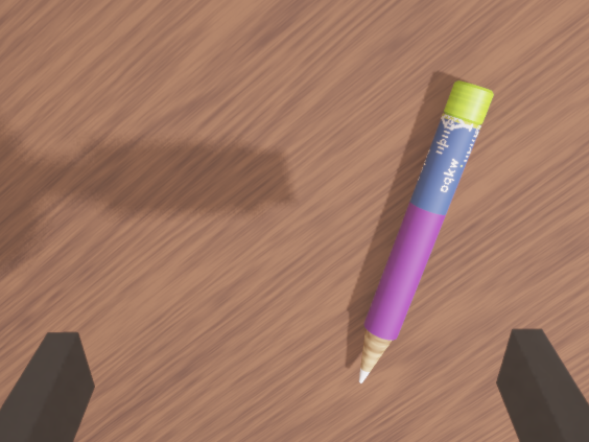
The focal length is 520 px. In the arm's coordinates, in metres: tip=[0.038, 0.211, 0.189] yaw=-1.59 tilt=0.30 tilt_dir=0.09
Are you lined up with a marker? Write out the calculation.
Marker: pixel (423, 217)
Where the gripper would land: (303, 238)
Error right in the picture ≈ 0.047 m
Error up in the picture ≈ 0.014 m
Picture right, in the arm's axes = (cos(yaw), sin(yaw)) = (cos(-1.59), sin(-1.59)) = (-0.019, -1.000)
Picture up, in the arm's axes = (-sin(yaw), cos(yaw)) = (1.000, -0.019)
Move = error right * picture right + error up * picture up = 0.047 * (-0.019, -1.000) + 0.014 * (1.000, -0.019) = (0.013, -0.047) m
Target = tip + move = (0.038, 0.211) + (0.013, -0.047) = (0.051, 0.164) m
Distance to move = sqrt(0.013^2 + (-0.047)^2) = 0.049 m
Lined up (within 0.02 m)? 0.049 >= 0.02, so no
